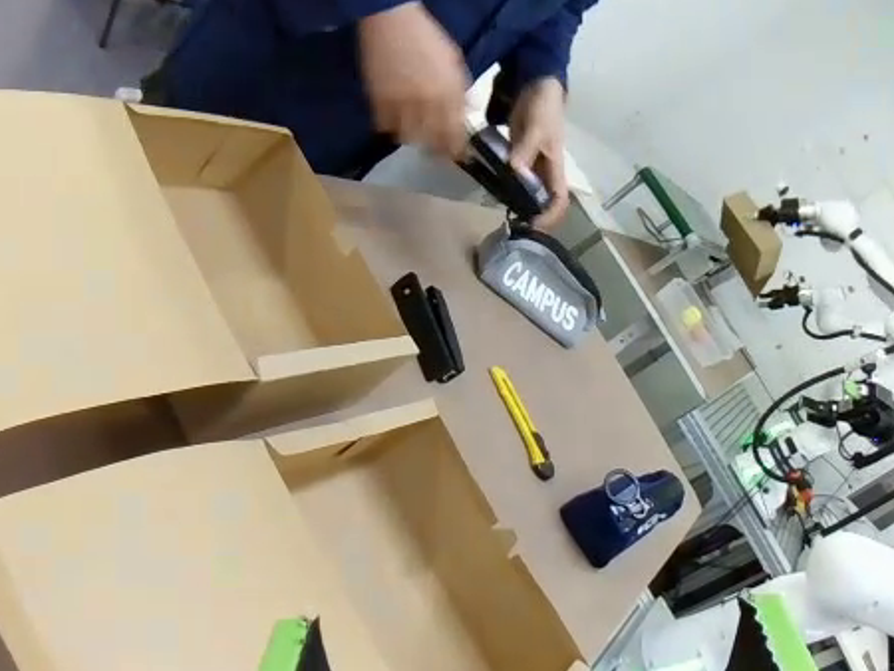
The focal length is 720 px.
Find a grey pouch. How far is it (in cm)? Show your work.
Pixel: (521, 261)
Endpoints: (518, 308), (566, 250)
Size in pixels = sqrt((566 - 518)^2 + (308 - 250)^2) = 75 px
Physical size: about 10.8 cm
Distance = focal length * physical size / size in pixels = 720 * 10.8 / 75 = 103.7 cm
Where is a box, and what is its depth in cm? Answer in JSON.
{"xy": [114, 251], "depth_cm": 36.3}
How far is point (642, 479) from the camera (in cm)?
85.0
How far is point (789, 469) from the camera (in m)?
2.055
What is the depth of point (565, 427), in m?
0.904
